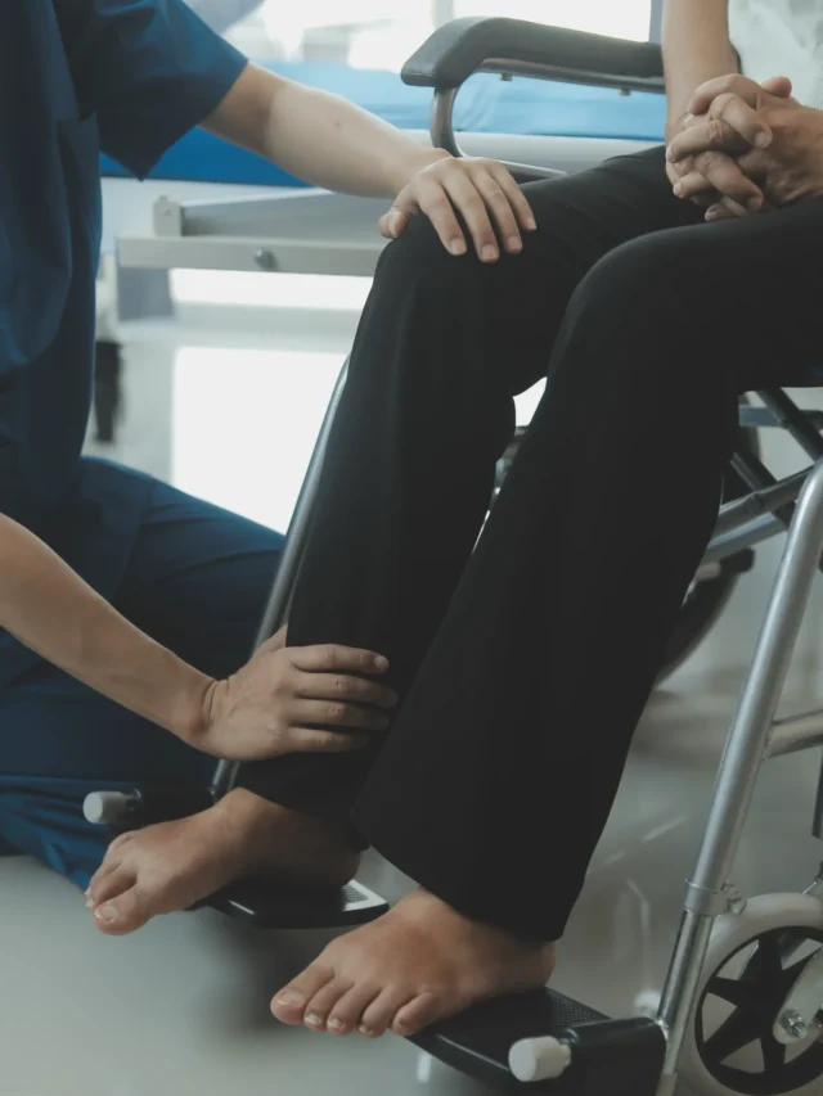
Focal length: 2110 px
Prompt: Need to know how much deeper the medical bed at (342, 217) is than point (0, 776).
A) 206 centimetres
B) 111 centimetres
Response: B) 111 centimetres

Prompt: how far away is point (594, 609) from the camera in this shot
A) 118 centimetres
B) 243 centimetres
Response: A) 118 centimetres

Prompt: Pick the nearer of point (145, 762) and point (250, 177).
A) point (145, 762)
B) point (250, 177)
Response: A) point (145, 762)

